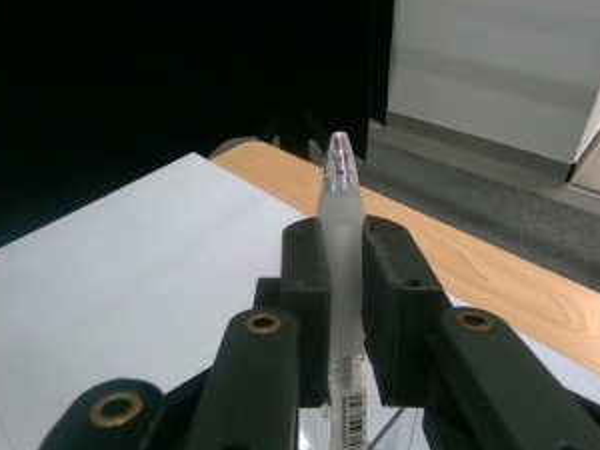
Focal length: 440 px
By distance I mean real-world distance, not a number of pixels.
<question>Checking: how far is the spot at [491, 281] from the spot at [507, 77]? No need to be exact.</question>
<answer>1.33 m.</answer>
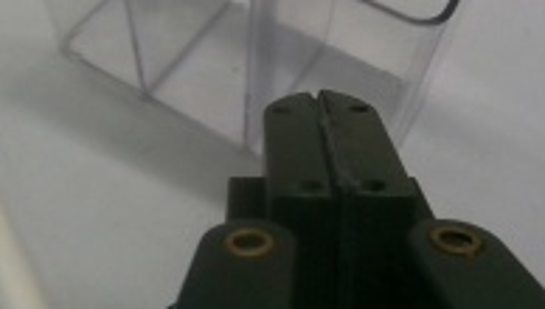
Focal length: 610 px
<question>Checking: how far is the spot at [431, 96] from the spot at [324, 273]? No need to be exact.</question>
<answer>0.15 m.</answer>
